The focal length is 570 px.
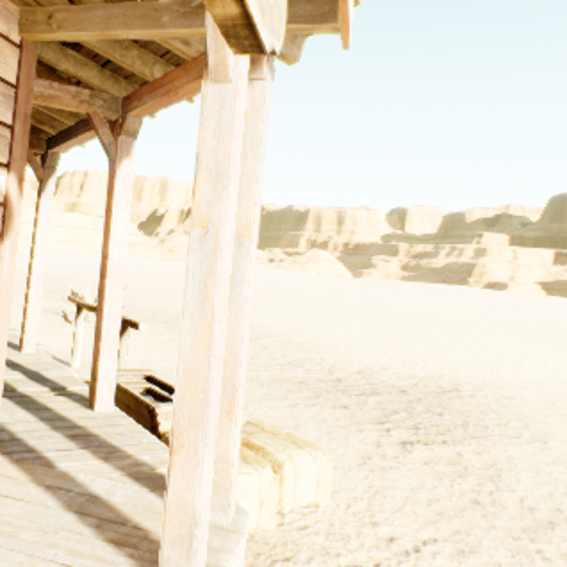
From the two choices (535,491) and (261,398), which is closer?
(535,491)

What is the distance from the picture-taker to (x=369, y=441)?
6.83 m

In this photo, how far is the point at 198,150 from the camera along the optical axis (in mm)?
2509

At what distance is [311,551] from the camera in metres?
4.06

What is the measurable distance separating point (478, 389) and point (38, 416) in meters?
8.36

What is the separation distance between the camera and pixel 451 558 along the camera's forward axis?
4.33 metres

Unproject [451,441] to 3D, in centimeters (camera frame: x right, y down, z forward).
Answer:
(185, 178, 733)

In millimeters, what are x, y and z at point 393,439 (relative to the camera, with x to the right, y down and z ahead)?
(1151, 1730, 7046)

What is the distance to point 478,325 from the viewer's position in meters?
26.8

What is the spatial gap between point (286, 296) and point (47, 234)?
2653 cm

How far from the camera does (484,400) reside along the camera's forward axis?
10.1m

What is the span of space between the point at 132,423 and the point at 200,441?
2445 mm

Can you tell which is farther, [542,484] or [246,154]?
[542,484]

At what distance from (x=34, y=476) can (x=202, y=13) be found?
2987 mm

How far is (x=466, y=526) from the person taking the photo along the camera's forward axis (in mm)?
4913

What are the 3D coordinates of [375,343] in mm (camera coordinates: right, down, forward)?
(2237, 1492, 16049)

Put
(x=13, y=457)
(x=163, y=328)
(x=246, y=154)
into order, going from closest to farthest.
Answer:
(x=246, y=154), (x=13, y=457), (x=163, y=328)

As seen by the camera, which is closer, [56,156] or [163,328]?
[56,156]

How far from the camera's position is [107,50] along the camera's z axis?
157 inches

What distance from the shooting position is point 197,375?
8.32ft

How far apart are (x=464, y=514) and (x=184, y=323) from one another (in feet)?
11.8

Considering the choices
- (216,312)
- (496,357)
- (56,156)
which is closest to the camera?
(216,312)

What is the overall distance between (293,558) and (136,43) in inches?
149
